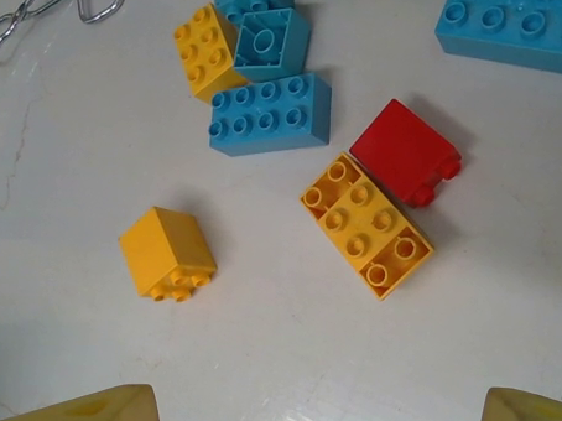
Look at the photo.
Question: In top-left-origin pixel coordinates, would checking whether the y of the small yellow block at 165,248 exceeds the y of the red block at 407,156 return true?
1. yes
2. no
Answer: 1. yes

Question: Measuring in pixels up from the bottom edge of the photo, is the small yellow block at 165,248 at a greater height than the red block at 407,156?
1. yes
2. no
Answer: 2. no

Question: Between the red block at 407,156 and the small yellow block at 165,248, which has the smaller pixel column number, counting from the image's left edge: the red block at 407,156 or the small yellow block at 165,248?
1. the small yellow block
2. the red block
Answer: 1. the small yellow block

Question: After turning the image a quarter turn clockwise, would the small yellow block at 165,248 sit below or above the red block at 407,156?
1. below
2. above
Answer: 2. above

